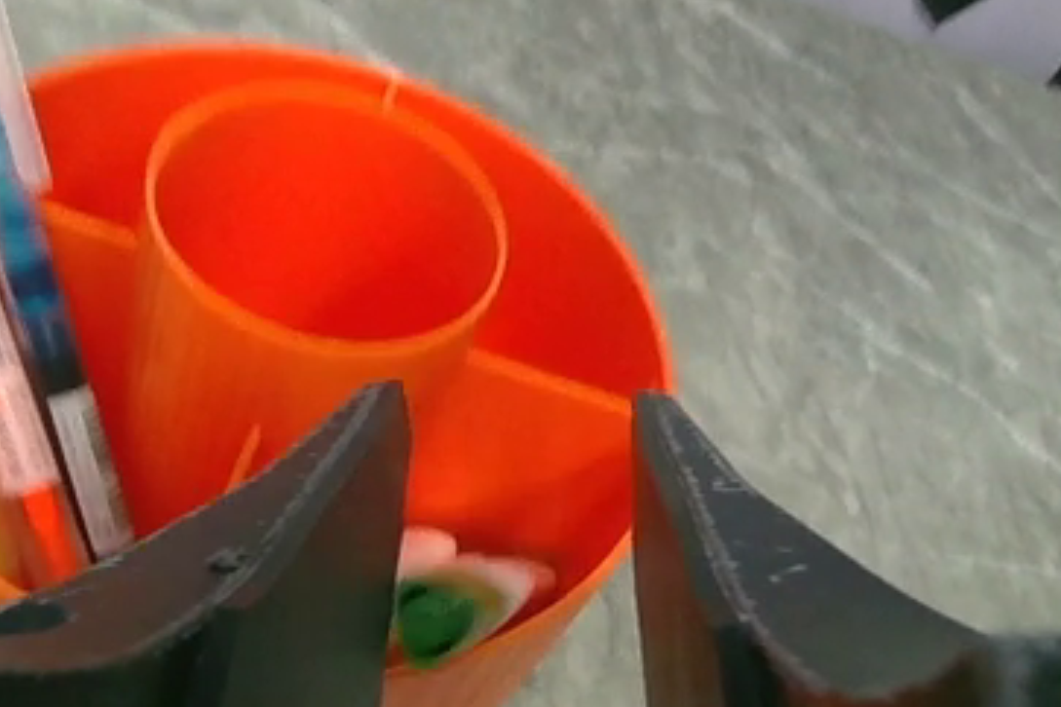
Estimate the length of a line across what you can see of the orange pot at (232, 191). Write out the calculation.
True size ≈ 11.6 cm
Opposite edges: (135, 512), (534, 152)
Apparent size = √((534 − 135)² + (512 − 152)²) = 537 px
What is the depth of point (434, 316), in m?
0.225
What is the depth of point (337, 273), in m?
0.238
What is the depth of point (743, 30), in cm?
53.5
